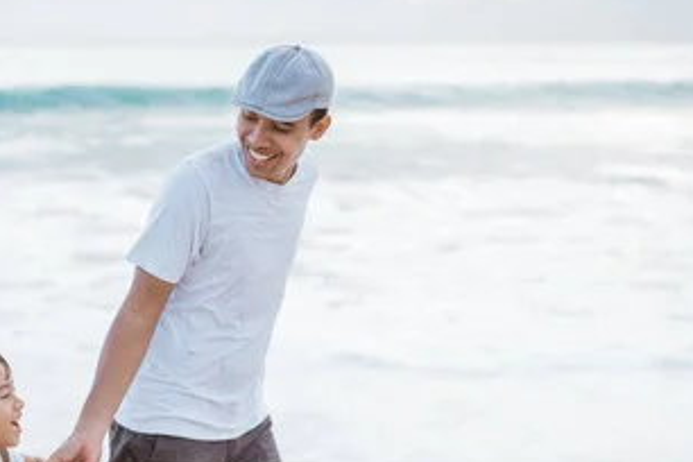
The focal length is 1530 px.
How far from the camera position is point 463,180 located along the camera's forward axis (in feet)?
60.4

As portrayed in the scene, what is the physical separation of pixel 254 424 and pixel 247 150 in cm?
64

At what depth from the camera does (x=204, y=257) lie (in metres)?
3.21

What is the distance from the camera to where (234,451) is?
11.0 feet

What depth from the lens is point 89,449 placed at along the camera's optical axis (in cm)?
305

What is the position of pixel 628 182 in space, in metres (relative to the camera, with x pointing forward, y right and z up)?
(18.39, 3.32, 0.57)

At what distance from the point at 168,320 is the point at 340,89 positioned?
31.6 meters

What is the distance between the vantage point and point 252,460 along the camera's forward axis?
3421mm

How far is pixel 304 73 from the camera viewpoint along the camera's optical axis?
3147mm

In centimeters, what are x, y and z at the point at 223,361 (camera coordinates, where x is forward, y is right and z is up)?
(327, -26, -28)

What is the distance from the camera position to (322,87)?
126 inches

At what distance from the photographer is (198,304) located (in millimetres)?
3239

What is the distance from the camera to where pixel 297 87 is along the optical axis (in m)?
3.14

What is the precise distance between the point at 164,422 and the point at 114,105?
25.8 meters

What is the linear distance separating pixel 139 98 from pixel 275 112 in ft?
87.9

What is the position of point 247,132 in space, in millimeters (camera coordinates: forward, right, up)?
(3181, -205, 205)
